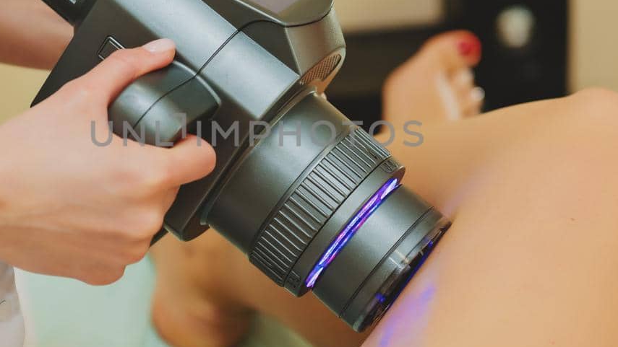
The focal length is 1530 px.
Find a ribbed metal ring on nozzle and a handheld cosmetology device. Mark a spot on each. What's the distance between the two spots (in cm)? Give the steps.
Ribbed metal ring on nozzle: at (316, 201), depth: about 81.2 cm
Handheld cosmetology device: at (230, 99), depth: about 80.8 cm
Difference in the image plane: about 7.1 cm
Depth difference = 81.2 - 80.8 = 0.4 cm
Distance = sqrt(difference in the image plane^2 + depth difference^2) = sqrt(7.1^2 + 0.4^2) = 7.1 cm
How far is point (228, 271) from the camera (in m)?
1.076
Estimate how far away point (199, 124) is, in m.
0.809
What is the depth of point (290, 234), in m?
0.816
